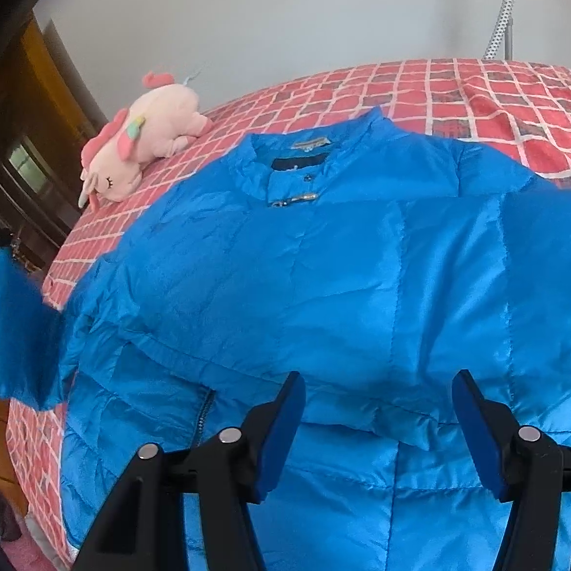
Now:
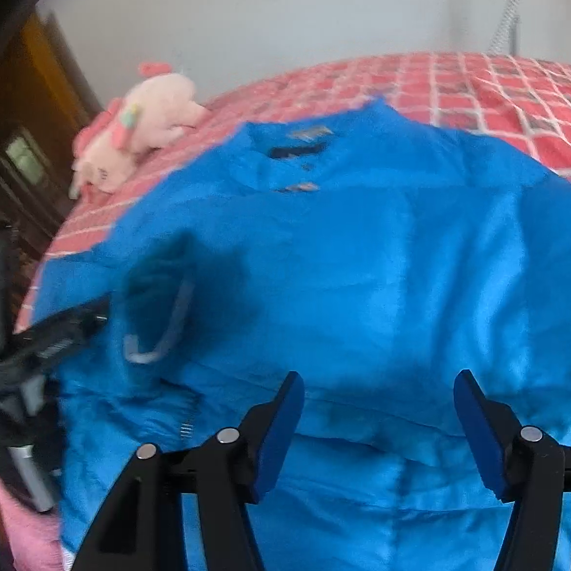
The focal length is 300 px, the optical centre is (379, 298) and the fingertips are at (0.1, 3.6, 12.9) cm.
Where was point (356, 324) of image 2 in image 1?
[357, 324]
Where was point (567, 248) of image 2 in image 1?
[549, 248]
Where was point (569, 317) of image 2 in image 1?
[551, 312]
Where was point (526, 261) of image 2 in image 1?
[508, 262]
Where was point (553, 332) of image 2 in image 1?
[536, 325]
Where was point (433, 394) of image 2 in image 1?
[426, 384]
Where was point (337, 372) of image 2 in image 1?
[340, 367]
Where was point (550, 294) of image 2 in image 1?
[534, 291]
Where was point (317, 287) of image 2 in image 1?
[320, 292]
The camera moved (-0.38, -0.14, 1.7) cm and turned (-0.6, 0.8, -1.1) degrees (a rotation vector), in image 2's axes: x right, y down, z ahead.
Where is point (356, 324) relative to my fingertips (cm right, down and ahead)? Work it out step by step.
In image 1: (357, 324)
Lens distortion: small
With the camera's turn undone = (357, 324) rotated by (0.6, -0.8, 1.1) degrees = (352, 320)
Disparity in x = 352 - 356 = -4 px, too small to triangulate
Depth by eye ≈ 14.5 cm
Right of the camera = (x - centre x) · depth / focal length = (356 - 379) · 14.5 / 300 = -1.1 cm
Down from the camera = (y - centre y) · depth / focal length = (324 - 298) · 14.5 / 300 = 1.3 cm
From the fingertips = (right, down, depth) - fingertips = (-1.1, 1.3, 14.5) - (0.1, 3.6, 12.9) = (-1.2, -2.3, 1.6) cm
Between the fingers? no
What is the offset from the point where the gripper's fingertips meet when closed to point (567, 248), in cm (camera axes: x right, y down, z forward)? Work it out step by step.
In image 1: (549, 248)
Lens distortion: too large to triangulate
Depth by eye ≈ 13.0 cm
Right of the camera ≈ 9.6 cm
Down from the camera ≈ -2.6 cm
From the fingertips = (right, down, depth) - fingertips = (9.6, -2.6, 13.0) - (0.1, 3.6, 12.9) = (9.5, -6.2, 0.1) cm
Between the fingers? no
